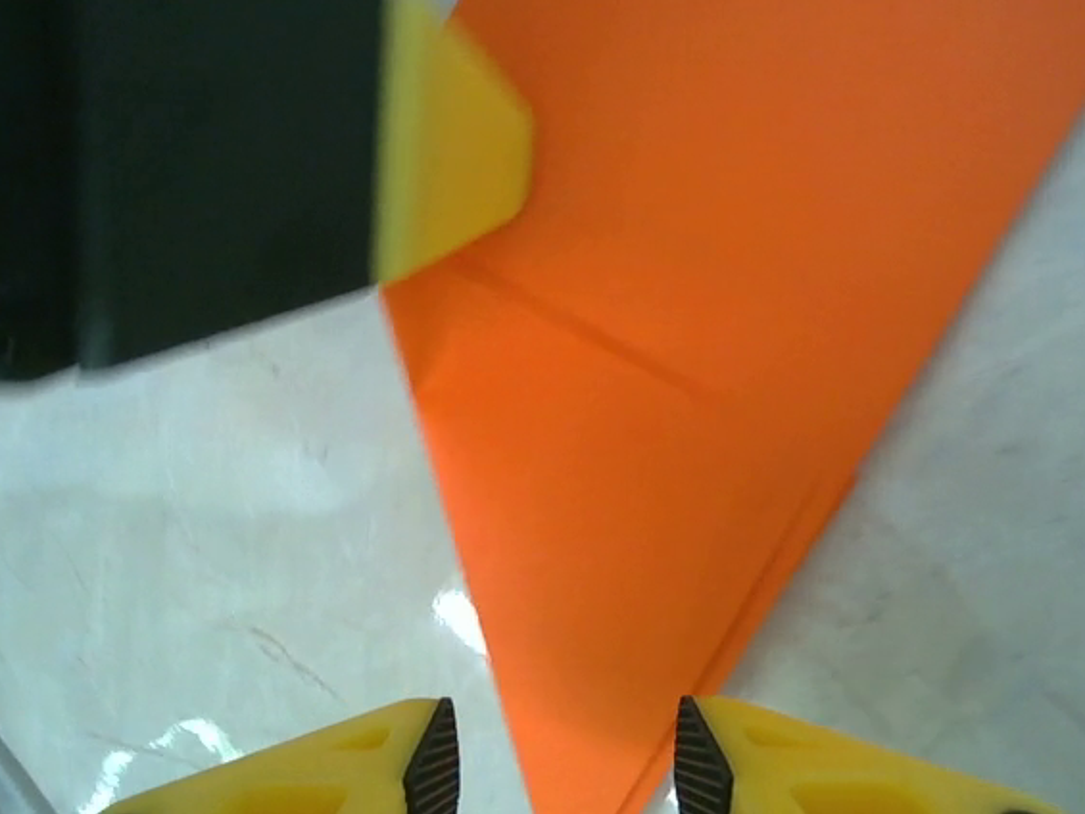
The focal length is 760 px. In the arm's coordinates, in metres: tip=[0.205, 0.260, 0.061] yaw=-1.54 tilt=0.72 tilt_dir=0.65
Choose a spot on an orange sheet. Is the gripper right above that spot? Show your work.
Orange sheet: at (659, 373)
Where the gripper would land: (687, 671)
Error right in the picture: about -0.002 m
Error up in the picture: about 0.053 m
Picture right, in the arm's axes = (cos(yaw), sin(yaw)) = (cos(-1.54), sin(-1.54)) = (0.031, -1.000)
Picture up, in the arm's axes = (-sin(yaw), cos(yaw)) = (1.000, 0.031)
Move = error right * picture right + error up * picture up = -0.002 * (0.031, -1.000) + 0.053 * (1.000, 0.031) = (0.053, 0.004) m
Goal = tip + move = (0.205, 0.260) + (0.053, 0.004) = (0.258, 0.264) m
Distance to move = sqrt(0.053^2 + 0.004^2) = 0.053 m
Lined up (within 0.02 m)? 0.053 >= 0.02, so no
